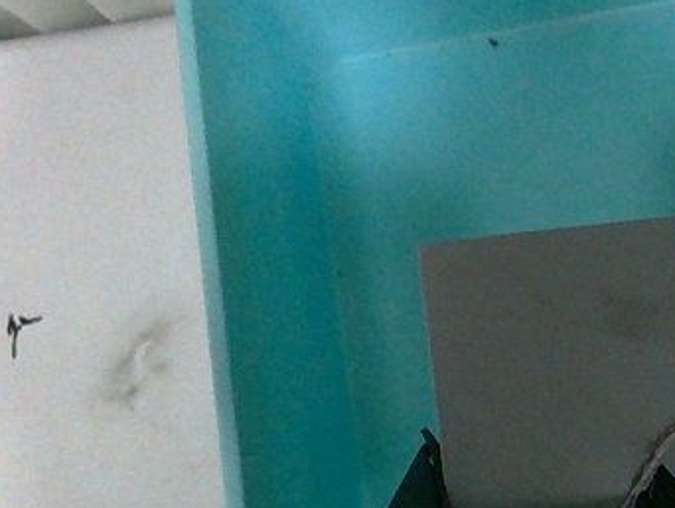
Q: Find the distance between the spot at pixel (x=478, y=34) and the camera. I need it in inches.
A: around 10.7 inches
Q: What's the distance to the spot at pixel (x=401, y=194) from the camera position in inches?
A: around 10.3 inches
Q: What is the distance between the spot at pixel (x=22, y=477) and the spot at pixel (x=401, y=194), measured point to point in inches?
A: around 6.1 inches
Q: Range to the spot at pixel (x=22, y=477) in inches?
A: around 10.7 inches
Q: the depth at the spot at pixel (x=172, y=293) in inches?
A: around 10.9 inches
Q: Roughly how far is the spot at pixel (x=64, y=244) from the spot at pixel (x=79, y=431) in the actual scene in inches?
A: around 2.6 inches
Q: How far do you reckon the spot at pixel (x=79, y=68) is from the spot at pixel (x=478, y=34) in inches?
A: around 5.8 inches
